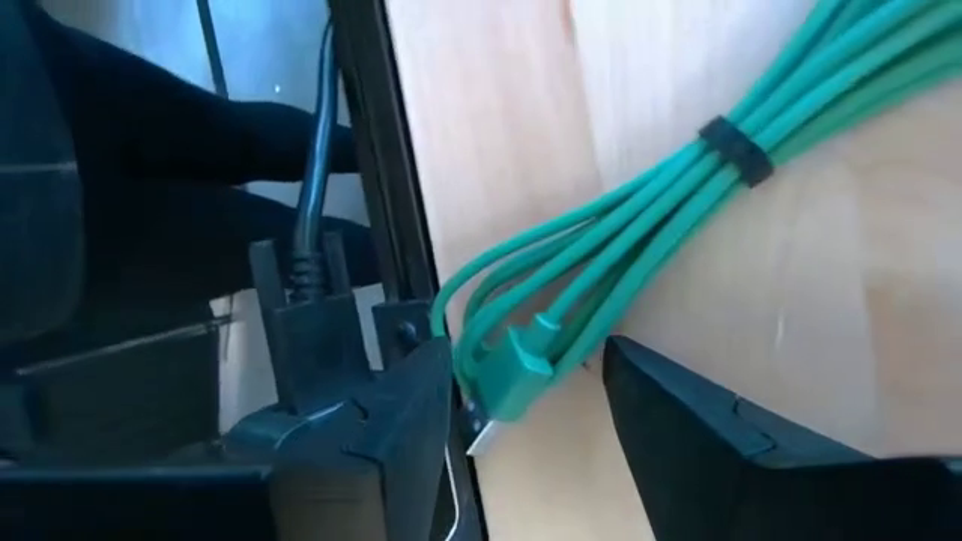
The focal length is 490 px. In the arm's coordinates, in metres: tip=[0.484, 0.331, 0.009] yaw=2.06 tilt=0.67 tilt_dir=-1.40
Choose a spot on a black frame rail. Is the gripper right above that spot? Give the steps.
Black frame rail: pixel (376, 179)
Spot straight below the gripper: (537, 352)
Error right in the picture ≈ -0.046 m
Error up in the picture ≈ 0.038 m
Picture right, in the arm's axes = (cos(yaw), sin(yaw)) = (cos(2.06), sin(2.06)) = (-0.470, 0.883)
Picture up, in the arm's axes = (-sin(yaw), cos(yaw)) = (-0.883, -0.470)
Move = error right × picture right + error up × picture up = -0.046 × (-0.470, 0.883) + 0.038 × (-0.883, -0.470) = (-0.012, -0.058) m
New position = tip + move = (0.484, 0.331) + (-0.012, -0.058) = (0.472, 0.273) m
Distance to move = √((-0.012)² + (-0.058)²) = 0.059 m
Lined up (within 0.02 m)? 0.059 ≥ 0.02, so no
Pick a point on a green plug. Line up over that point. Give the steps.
Green plug: pixel (496, 394)
Spot straight below the gripper: (537, 352)
Error right in the picture ≈ -0.002 m
Error up in the picture ≈ -0.007 m
Picture right, in the arm's axes = (cos(yaw), sin(yaw)) = (cos(2.06), sin(2.06)) = (-0.470, 0.883)
Picture up, in the arm's axes = (-sin(yaw), cos(yaw)) = (-0.883, -0.470)
Move = error right × picture right + error up × picture up = -0.002 × (-0.470, 0.883) + (-0.007) × (-0.883, -0.470) = (0.007, 0.002) m
New position = tip + move = (0.484, 0.331) + (0.007, 0.002) = (0.491, 0.333) m
Distance to move = √(0.007² + 0.002²) = 0.007 m
Lined up before the move (within 0.02 m)? 0.007 < 0.02, so yes
